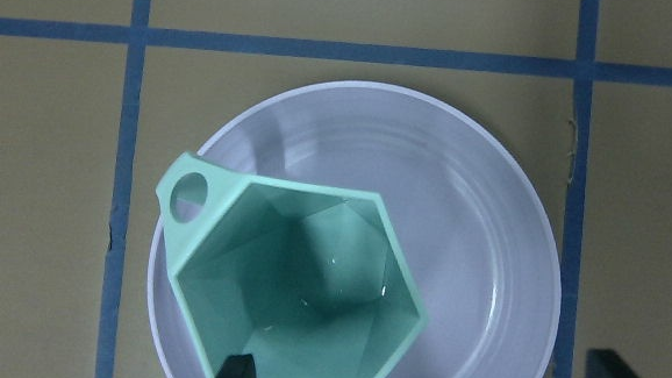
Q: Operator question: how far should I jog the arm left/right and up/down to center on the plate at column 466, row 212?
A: 3.4cm to the right, 2.3cm up
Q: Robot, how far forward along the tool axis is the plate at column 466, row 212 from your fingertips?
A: Approx. 12.0cm
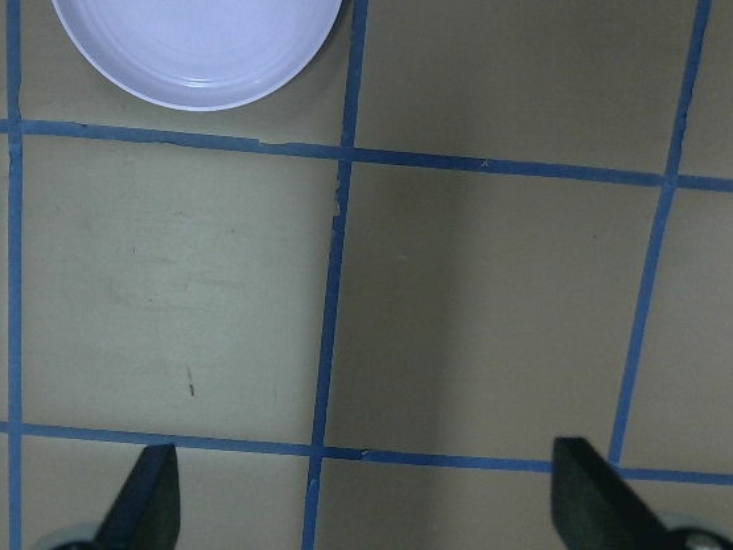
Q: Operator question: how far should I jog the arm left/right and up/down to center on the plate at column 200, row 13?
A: 9.4cm to the left, 18.0cm up
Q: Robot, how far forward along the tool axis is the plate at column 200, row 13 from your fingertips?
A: Approx. 29.0cm
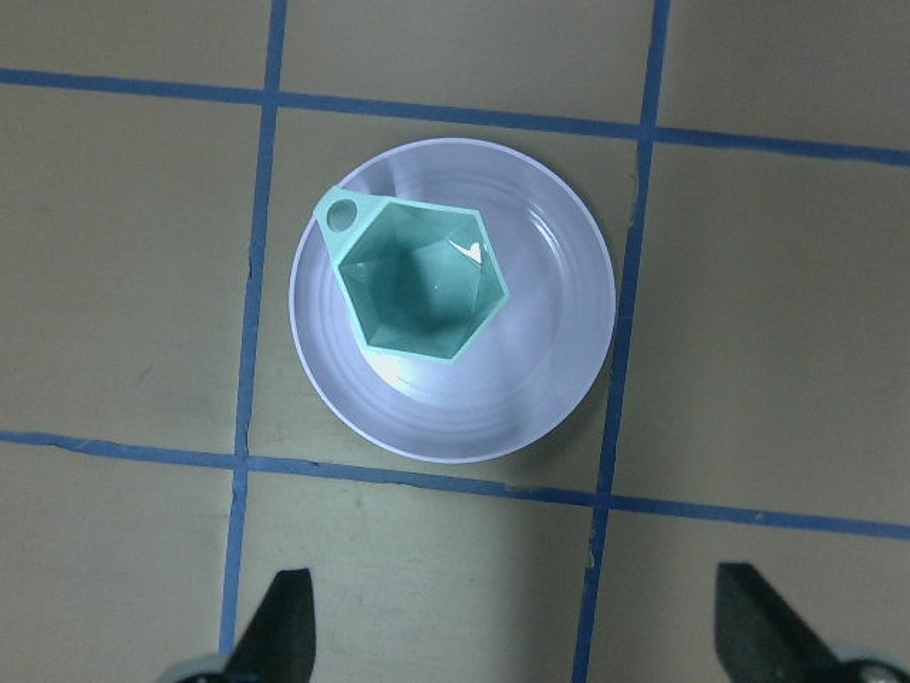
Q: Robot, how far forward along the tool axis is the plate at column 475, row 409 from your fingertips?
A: Approx. 26.9cm
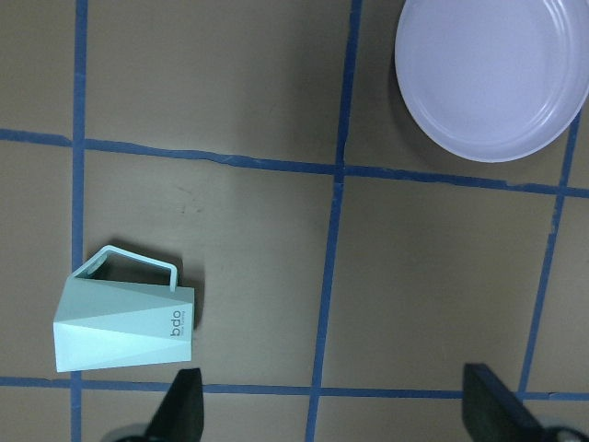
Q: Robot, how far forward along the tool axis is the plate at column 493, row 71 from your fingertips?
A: Approx. 27.8cm
